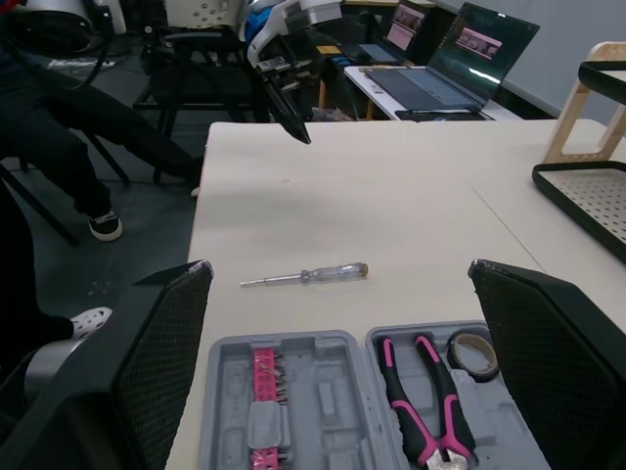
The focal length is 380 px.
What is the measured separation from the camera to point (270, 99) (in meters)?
0.391

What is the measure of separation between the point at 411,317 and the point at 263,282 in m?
0.152

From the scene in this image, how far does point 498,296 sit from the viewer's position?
0.296 ft

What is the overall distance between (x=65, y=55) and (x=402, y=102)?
1.057 meters

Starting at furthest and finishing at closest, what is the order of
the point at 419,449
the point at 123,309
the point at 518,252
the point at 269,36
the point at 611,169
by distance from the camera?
the point at 611,169 → the point at 518,252 → the point at 269,36 → the point at 419,449 → the point at 123,309

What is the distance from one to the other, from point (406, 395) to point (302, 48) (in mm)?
313

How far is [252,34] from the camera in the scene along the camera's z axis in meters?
0.362

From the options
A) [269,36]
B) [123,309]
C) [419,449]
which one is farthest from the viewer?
[269,36]

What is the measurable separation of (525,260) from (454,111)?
87.8cm

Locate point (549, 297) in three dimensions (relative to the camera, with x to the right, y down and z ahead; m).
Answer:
(0.044, 0.011, 0.072)

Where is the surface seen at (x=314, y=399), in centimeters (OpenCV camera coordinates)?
(0.0, 12.0, 28.6)

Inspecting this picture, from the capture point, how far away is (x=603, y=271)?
449mm

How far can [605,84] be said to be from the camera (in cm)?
49.9

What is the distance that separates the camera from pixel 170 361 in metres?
0.074

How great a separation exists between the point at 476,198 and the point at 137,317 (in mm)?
574

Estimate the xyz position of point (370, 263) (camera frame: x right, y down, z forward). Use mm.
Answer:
(63, 28, 431)

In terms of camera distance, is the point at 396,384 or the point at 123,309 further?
the point at 396,384

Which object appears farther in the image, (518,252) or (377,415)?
(518,252)

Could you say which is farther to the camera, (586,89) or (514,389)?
(586,89)

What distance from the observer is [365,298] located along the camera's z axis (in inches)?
15.35

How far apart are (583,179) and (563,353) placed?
656mm

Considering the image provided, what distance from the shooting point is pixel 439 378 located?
0.949 feet

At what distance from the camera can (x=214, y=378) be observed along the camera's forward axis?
0.279 meters
